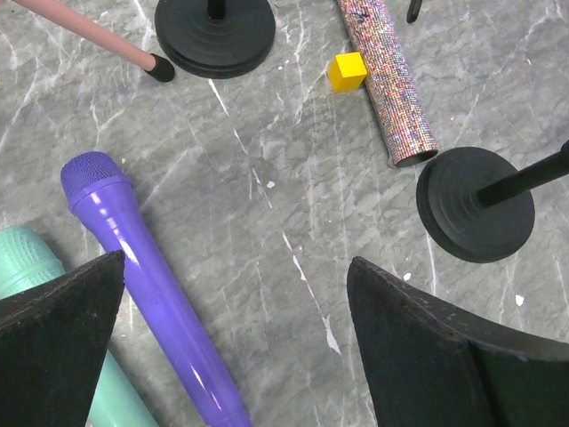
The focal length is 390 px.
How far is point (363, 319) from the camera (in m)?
0.13
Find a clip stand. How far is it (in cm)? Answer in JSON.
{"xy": [216, 33], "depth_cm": 35.5}
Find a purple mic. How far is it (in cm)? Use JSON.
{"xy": [100, 196], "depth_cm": 27.3}
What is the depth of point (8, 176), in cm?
31.2
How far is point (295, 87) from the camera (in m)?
0.37
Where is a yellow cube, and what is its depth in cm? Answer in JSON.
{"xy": [347, 73], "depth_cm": 35.1}
